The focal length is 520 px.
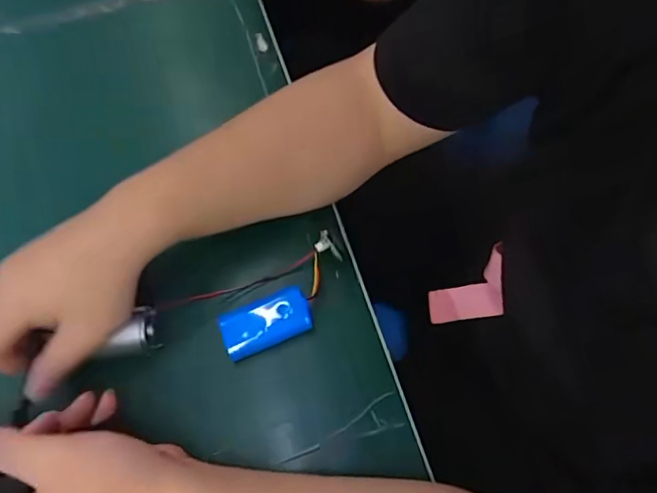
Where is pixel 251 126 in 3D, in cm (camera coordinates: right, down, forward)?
(-5.7, -8.8, 38.5)

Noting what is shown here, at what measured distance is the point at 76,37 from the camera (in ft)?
1.754

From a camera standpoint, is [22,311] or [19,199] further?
[19,199]

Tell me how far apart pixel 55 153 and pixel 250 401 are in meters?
0.396

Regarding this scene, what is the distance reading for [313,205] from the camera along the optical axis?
0.420 metres

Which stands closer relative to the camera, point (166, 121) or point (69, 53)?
point (69, 53)

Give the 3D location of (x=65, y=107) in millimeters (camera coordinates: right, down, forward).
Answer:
(-289, -153, 576)

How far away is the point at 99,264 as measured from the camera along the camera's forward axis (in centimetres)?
34.4

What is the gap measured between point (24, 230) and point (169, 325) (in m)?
0.320

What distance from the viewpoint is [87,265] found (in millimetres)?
341

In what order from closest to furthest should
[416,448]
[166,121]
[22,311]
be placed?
[22,311]
[416,448]
[166,121]

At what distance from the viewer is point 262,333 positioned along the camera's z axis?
0.381m

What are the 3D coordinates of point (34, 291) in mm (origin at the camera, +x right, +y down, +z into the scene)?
(-184, 28, 328)

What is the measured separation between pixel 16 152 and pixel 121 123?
0.114m

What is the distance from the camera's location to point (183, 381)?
0.386 metres

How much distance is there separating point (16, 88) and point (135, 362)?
35.0 centimetres

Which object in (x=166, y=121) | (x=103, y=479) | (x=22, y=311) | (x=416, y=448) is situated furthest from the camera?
(x=166, y=121)

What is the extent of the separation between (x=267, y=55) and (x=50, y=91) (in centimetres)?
24.4

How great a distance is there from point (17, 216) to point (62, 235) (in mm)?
308

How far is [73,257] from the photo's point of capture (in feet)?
1.112

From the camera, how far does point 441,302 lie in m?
0.503

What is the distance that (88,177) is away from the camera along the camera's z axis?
2.036ft

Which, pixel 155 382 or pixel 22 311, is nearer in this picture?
pixel 22 311
